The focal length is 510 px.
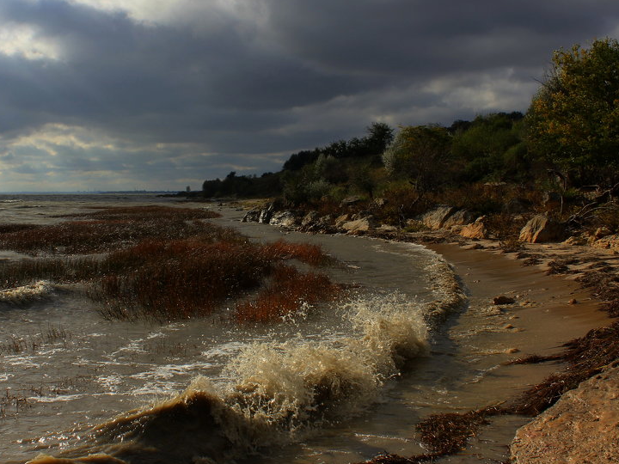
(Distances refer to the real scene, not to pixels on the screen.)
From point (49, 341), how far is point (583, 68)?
20.7 meters

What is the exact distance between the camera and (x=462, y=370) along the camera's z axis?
748cm

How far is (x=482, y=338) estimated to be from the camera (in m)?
9.03

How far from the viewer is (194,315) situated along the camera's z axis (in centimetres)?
1138

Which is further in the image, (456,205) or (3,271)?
(456,205)

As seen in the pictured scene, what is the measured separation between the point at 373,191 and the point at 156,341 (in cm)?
3635

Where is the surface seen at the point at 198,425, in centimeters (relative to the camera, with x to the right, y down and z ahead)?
(-119, 207, 534)

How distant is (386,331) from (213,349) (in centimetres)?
297

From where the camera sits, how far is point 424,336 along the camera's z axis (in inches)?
334

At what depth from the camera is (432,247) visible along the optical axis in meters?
22.6

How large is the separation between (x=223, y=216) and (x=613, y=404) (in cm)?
4560

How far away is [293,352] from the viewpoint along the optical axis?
23.6 feet

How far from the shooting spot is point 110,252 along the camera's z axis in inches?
838

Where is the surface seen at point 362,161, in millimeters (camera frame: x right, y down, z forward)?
(6536, -9097, 67759)

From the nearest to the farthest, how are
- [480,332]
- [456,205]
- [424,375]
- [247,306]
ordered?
1. [424,375]
2. [480,332]
3. [247,306]
4. [456,205]

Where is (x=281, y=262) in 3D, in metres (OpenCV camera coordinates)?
(-1.03, 1.08, 18.00)

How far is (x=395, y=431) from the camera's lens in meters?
5.48

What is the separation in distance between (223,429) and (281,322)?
17.6 feet

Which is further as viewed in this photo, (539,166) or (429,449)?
(539,166)

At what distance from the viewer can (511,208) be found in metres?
26.3

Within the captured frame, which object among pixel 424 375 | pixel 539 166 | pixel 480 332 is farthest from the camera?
pixel 539 166

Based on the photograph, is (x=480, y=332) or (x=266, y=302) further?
(x=266, y=302)

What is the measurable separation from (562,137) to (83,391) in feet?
67.2
